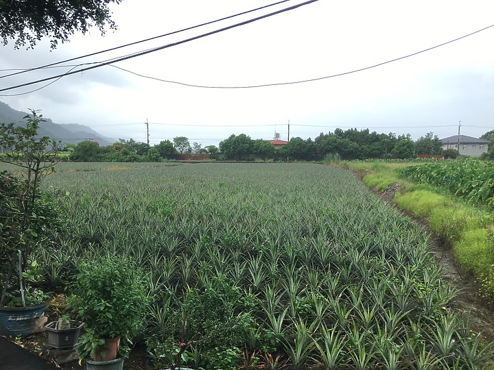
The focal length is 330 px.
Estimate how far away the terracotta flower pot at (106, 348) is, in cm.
292.4
